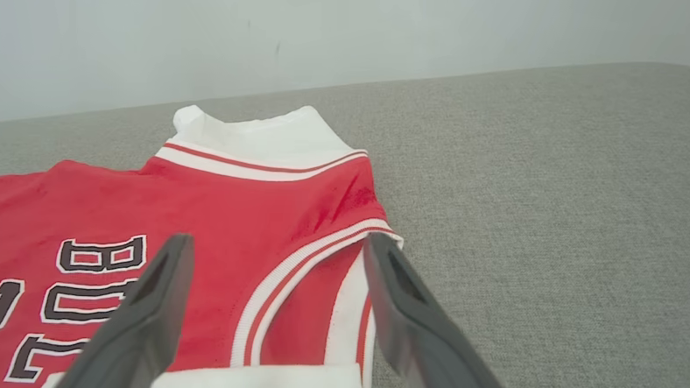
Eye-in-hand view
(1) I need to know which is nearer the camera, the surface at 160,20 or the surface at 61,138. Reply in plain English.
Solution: Of the surface at 160,20 and the surface at 61,138, the shallower in depth is the surface at 61,138.
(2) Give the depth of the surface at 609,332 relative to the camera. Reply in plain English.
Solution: The z-distance from the camera to the surface at 609,332 is 19.2 cm.
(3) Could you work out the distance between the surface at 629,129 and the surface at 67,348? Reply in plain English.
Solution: The distance of the surface at 629,129 from the surface at 67,348 is about 37.1 cm.
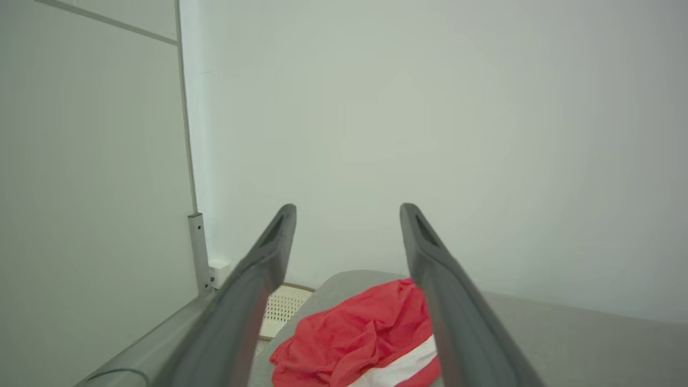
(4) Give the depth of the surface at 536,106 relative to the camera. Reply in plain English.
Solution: The z-distance from the camera to the surface at 536,106 is 52.1 cm.
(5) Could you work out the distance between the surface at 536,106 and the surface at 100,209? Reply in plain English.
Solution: The distance of the surface at 536,106 from the surface at 100,209 is about 95.8 cm.
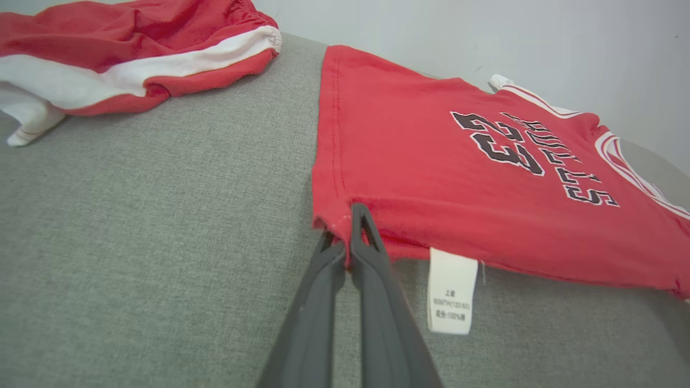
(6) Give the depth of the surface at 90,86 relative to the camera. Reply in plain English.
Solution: The z-distance from the camera to the surface at 90,86 is 15.1 cm.
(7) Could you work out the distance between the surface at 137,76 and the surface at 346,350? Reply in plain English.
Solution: The distance of the surface at 137,76 from the surface at 346,350 is about 21.3 cm.
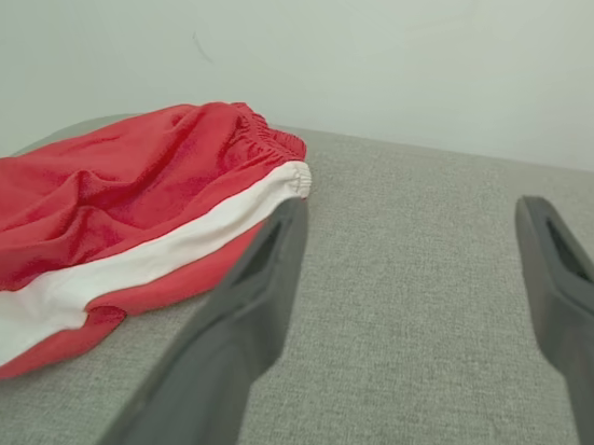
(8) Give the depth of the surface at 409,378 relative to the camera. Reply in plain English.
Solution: The z-distance from the camera to the surface at 409,378 is 22.7 cm.
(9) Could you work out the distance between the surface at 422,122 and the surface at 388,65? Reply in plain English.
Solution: The distance of the surface at 422,122 from the surface at 388,65 is about 7.6 cm.
